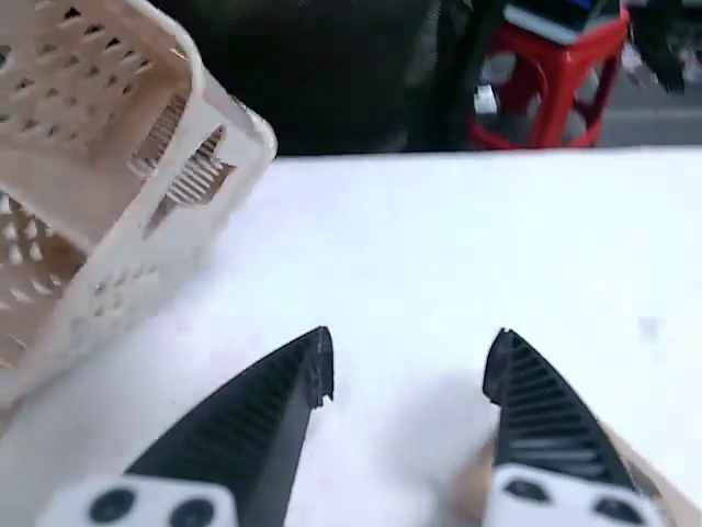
Looking at the surface at (312, 166) and the red stool at pixel (550, 77), the one further back is the red stool at pixel (550, 77).
From the camera, the surface at (462, 90) is more distant than the surface at (91, 426) by 0.34 meters.
Between the surface at (631, 210) and the surface at (132, 448), the one lying at greater depth is the surface at (631, 210).
Relative to the camera, the surface at (305, 235) sits at a depth of 0.34 meters.
In this image, the depth of the surface at (590, 183) is roughly 0.36 meters.
